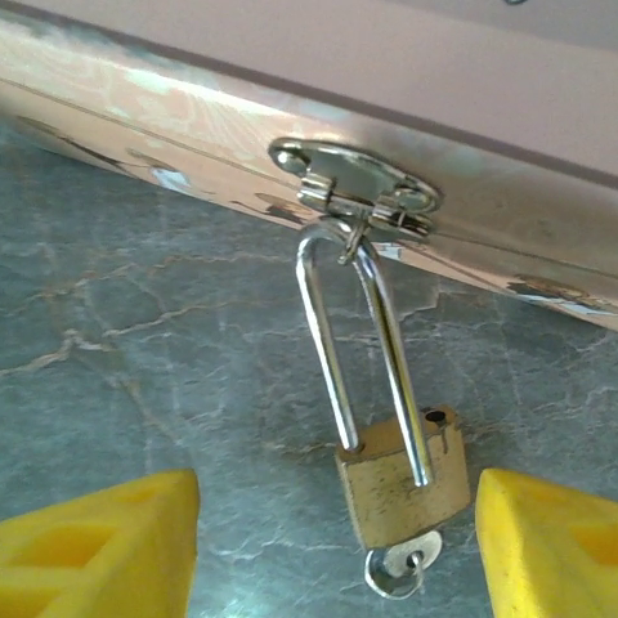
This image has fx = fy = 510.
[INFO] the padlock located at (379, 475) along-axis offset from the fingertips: 16 millimeters
